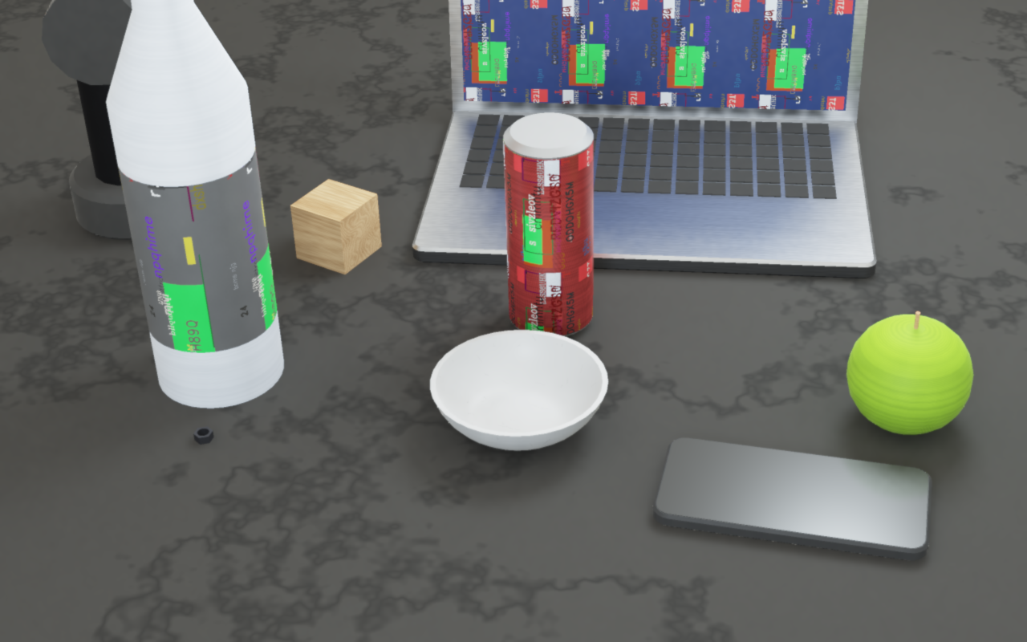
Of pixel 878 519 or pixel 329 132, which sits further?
pixel 329 132

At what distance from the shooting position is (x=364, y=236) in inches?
41.98

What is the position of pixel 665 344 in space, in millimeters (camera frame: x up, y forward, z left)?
(-15, 984, -94)

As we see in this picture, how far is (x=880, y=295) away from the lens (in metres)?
1.022

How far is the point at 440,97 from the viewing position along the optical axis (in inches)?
50.10

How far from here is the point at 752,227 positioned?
107.2cm

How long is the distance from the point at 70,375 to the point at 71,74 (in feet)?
0.670

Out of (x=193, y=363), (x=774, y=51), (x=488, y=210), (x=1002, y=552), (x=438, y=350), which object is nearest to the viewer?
(x=1002, y=552)

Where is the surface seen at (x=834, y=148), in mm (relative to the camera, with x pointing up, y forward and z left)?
(126, 1161, -234)

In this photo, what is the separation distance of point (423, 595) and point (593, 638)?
3.57 inches

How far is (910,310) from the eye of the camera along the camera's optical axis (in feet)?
3.304

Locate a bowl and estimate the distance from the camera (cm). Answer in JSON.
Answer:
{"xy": [519, 388], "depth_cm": 94.3}

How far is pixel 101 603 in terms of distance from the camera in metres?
0.809

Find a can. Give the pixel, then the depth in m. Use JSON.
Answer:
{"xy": [550, 222], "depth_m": 0.939}

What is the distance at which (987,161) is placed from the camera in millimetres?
1163

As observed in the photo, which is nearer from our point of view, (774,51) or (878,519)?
(878,519)

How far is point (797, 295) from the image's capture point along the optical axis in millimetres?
1025

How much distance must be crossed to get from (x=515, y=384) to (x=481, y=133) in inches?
12.04

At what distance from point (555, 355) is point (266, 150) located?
369mm
